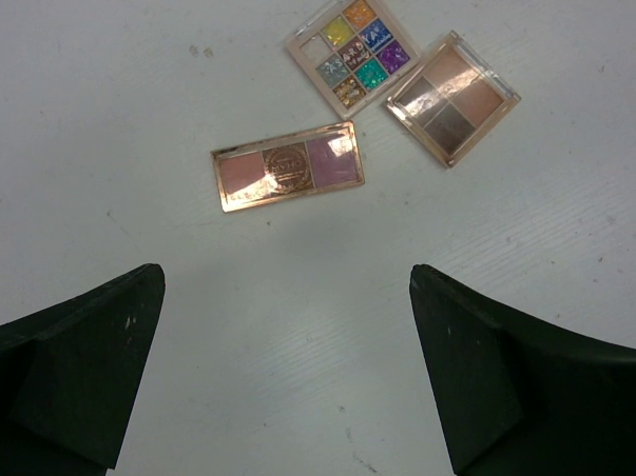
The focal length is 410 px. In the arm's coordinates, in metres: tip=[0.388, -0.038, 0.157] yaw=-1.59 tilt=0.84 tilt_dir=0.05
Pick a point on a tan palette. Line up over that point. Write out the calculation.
Tan palette: pixel (451, 99)
Spot straight below the gripper: (310, 241)
Offset right in the image ~ 0.100 m
Offset up in the image ~ 0.100 m
Image right, in the arm's axes = (cos(yaw), sin(yaw)) = (cos(-1.59), sin(-1.59)) = (-0.019, -1.000)
Image up, in the arm's axes = (-sin(yaw), cos(yaw)) = (1.000, -0.019)
Move = offset right * image right + offset up * image up = 0.100 * (-0.019, -1.000) + 0.100 * (1.000, -0.019) = (0.098, -0.102) m
Target = tip + move = (0.388, -0.038) + (0.098, -0.102) = (0.486, -0.140) m
Length of the move = sqrt(0.098**2 + (-0.102)**2) = 0.141 m
Lined up before moving (within 0.02 m)? 0.141 >= 0.02, so no
